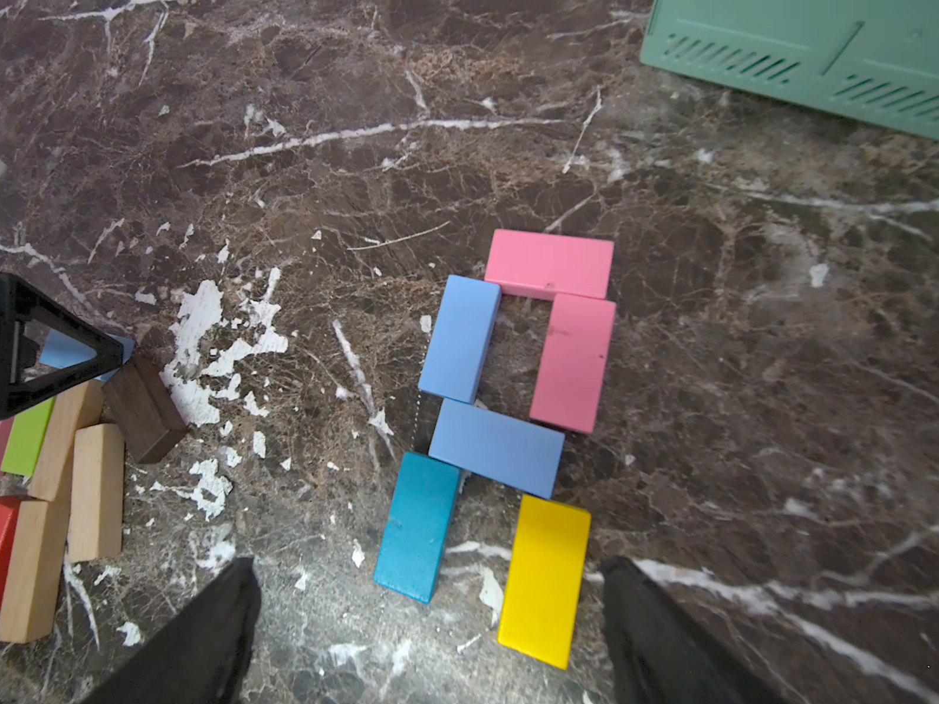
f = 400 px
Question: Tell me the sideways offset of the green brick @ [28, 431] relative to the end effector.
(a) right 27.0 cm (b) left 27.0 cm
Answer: (b)

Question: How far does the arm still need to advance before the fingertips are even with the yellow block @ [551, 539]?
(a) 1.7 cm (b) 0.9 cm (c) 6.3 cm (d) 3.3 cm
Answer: (c)

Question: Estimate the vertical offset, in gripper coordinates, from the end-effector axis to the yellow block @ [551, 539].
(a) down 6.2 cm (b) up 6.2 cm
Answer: (a)

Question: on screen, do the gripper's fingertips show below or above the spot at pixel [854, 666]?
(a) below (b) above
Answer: (b)

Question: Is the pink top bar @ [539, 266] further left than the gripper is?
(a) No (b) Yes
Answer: (a)

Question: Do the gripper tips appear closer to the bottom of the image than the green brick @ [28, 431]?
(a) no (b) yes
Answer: (b)

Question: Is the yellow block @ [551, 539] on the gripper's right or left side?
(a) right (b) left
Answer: (a)

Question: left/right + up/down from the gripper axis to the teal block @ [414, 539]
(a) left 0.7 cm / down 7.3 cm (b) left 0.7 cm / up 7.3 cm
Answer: (a)

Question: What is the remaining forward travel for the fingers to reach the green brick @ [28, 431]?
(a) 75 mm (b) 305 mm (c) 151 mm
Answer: (c)

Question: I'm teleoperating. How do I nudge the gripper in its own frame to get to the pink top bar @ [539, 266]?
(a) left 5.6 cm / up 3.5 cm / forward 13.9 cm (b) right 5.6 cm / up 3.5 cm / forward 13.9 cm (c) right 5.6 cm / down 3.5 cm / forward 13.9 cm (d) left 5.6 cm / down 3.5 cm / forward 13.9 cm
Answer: (b)

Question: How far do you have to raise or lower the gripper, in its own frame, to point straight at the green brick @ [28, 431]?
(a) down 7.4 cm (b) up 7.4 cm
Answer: (a)

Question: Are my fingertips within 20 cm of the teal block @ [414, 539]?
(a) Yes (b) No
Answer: (a)

